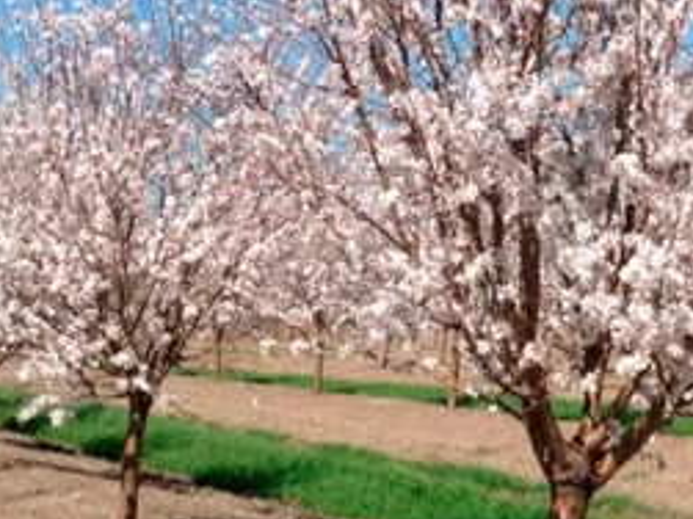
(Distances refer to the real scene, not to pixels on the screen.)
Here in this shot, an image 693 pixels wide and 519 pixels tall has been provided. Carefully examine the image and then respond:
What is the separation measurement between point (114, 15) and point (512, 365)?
9651 mm

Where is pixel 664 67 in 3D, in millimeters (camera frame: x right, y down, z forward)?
(1895, -1145, 7519)

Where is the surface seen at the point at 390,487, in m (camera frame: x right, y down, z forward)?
(0.75, 3.59, 21.14)

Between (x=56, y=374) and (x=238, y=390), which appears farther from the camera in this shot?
(x=238, y=390)

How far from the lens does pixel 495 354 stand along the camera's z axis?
8177 mm

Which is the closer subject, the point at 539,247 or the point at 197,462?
the point at 539,247

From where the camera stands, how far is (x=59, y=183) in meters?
15.8

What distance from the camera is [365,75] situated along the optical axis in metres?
8.43

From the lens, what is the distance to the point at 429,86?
8.35 m

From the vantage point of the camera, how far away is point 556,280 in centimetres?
808

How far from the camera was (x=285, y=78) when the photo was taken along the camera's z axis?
8812 millimetres

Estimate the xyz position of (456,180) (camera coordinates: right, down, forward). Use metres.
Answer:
(0.67, -0.48, 7.81)

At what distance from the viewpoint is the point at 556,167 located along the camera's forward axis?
781 centimetres

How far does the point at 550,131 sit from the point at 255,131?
2.25 metres

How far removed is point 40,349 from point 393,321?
9129 millimetres

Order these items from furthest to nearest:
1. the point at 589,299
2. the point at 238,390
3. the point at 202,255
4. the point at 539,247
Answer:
the point at 238,390 → the point at 202,255 → the point at 539,247 → the point at 589,299

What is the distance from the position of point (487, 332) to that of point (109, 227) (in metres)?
8.34

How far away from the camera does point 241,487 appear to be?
23.6 meters

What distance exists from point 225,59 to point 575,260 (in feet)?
11.4

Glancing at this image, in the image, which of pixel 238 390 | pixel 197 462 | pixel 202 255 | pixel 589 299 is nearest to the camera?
pixel 589 299

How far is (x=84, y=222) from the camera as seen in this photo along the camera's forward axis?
15.7 m

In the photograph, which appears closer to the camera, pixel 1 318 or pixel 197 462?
pixel 1 318

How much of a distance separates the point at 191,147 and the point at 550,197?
9280mm
